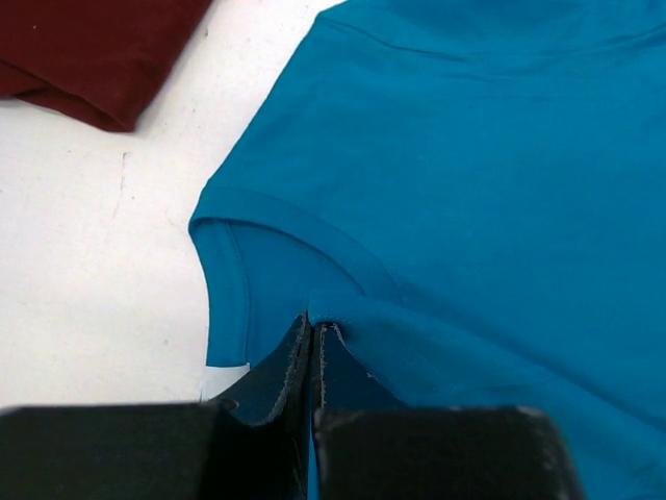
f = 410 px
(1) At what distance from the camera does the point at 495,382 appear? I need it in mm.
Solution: Looks like 185 millimeters.
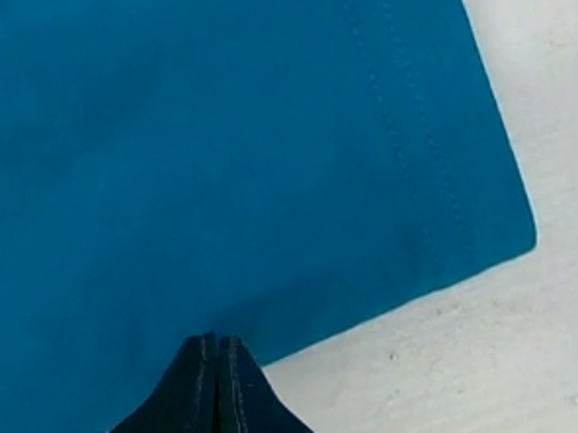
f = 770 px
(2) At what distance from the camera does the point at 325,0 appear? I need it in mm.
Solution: Looks like 153 millimeters.
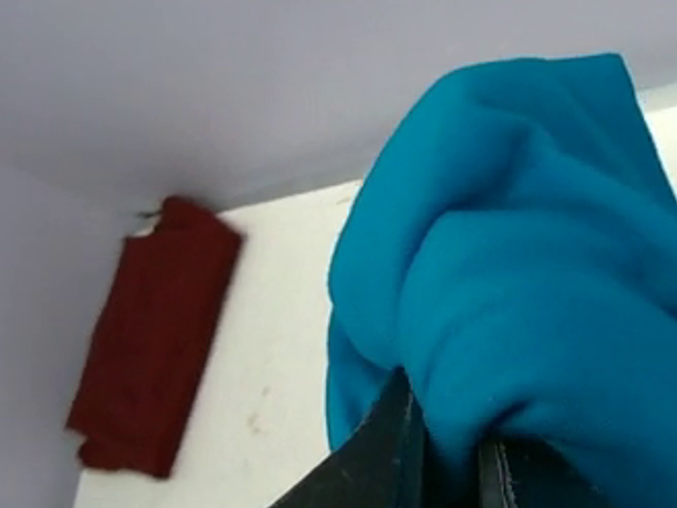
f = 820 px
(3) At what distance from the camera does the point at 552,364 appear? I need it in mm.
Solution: Looks like 111 millimeters.
